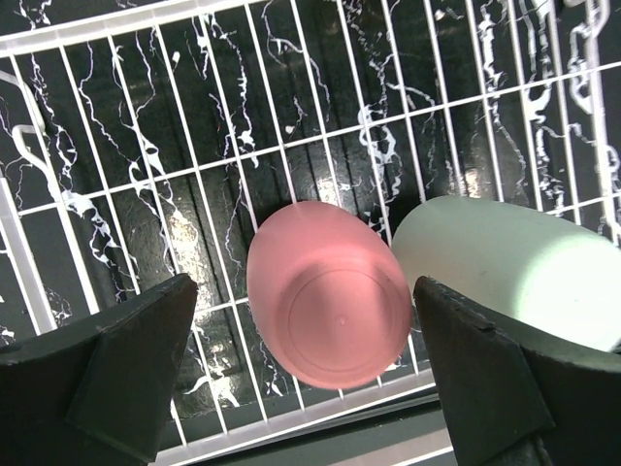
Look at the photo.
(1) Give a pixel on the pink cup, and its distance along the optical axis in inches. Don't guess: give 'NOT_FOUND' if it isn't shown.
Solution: 328,294, 5.0 in
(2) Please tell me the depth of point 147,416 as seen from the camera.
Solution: Approximately 4.3 in
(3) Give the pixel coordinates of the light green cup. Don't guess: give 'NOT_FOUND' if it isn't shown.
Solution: 509,267
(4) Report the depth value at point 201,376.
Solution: Approximately 11.1 in
